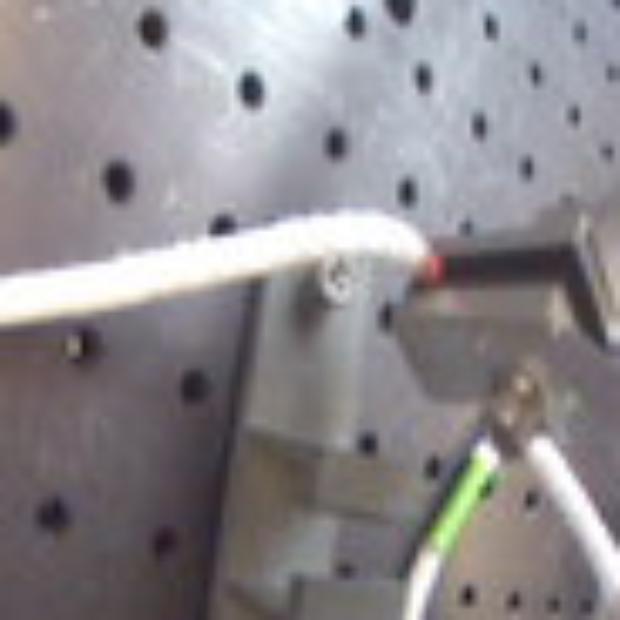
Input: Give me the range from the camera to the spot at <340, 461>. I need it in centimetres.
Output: ~12.8 centimetres
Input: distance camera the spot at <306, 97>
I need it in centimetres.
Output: ~15.7 centimetres
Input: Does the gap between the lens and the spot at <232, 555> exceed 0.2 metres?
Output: no
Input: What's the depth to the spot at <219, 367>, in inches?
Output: ~5.7 inches
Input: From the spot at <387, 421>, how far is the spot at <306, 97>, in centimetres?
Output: ~6.2 centimetres
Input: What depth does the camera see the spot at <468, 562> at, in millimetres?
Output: ~195 millimetres
